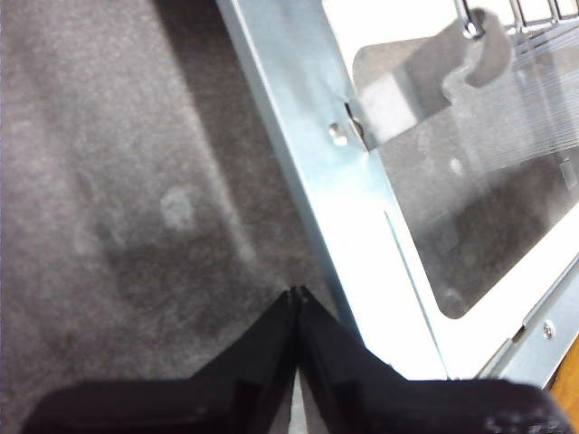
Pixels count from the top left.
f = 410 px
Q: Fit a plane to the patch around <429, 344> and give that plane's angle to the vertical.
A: 87 deg.
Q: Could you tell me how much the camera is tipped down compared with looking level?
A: 55 deg.
